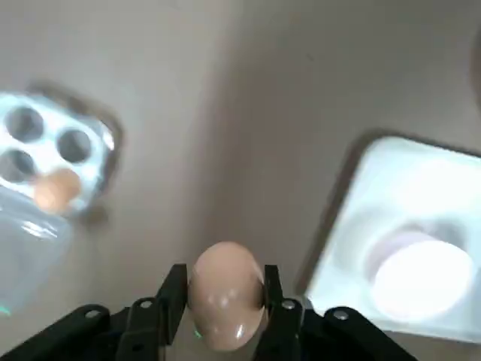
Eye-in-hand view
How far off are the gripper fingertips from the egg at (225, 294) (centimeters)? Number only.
1.7

